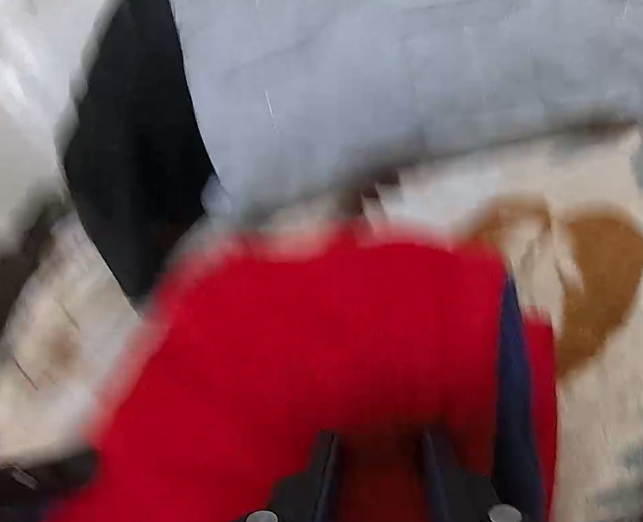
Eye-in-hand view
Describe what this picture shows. A blurry close-up from a gripper shows red fabric with a dark blue strip, with grey and black material above it and a pale surface with brown markings behind.
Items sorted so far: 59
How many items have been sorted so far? So far, 59 items have been sorted.
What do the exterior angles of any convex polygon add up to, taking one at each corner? 360 degrees
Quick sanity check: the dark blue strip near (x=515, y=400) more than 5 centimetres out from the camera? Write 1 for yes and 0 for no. 1
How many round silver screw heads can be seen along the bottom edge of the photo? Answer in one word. Two
